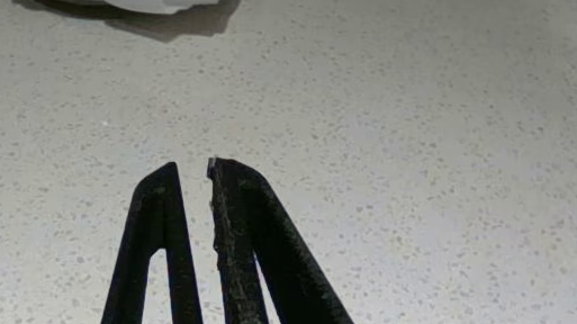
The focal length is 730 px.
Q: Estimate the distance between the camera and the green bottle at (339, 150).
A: There isn't a green bottle in this view.
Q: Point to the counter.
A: (495, 224)
